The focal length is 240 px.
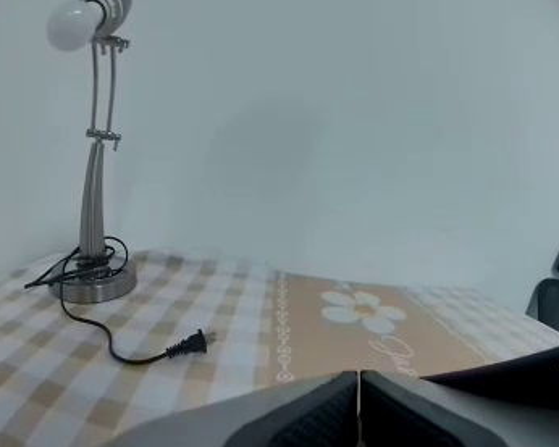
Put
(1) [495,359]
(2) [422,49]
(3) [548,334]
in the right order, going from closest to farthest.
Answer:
(1) [495,359], (3) [548,334], (2) [422,49]

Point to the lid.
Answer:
[525,378]

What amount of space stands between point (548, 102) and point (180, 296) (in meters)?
1.335

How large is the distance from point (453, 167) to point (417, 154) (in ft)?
0.417

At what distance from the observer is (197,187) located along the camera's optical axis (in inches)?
22.50

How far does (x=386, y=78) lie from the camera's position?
54.2 cm

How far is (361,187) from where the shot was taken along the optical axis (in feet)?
1.891

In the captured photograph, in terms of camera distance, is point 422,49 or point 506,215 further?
point 506,215

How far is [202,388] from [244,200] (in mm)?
417

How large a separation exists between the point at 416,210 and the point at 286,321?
1.508 feet

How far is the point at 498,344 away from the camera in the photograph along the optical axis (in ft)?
0.945

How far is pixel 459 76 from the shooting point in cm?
53.7

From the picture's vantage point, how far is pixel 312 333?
337 mm

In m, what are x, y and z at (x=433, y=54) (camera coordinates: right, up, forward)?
(0.391, 0.500, 0.530)

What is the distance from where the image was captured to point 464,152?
565mm

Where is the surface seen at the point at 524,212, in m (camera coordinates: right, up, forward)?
(0.856, 0.071, 0.590)

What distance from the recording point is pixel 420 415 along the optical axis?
52mm

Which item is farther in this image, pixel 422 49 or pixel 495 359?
pixel 422 49
